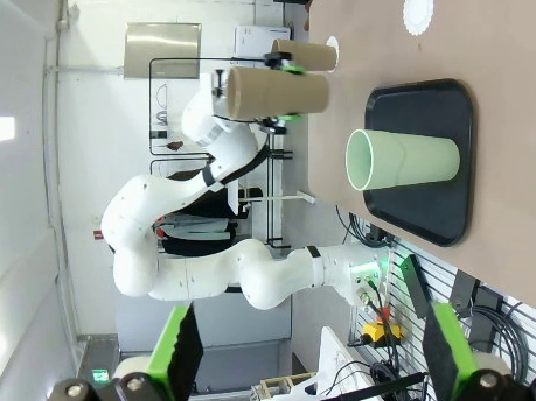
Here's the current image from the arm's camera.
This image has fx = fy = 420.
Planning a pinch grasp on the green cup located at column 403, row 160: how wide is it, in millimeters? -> About 74 millimeters across.
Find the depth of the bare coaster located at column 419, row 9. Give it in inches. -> It's about 26.3 inches away.
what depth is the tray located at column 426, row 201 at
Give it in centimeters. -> Looks like 69.6 centimeters.
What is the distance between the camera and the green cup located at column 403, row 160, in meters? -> Around 0.563 meters.
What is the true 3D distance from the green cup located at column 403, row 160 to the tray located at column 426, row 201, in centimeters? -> My estimate is 16.6 centimeters.
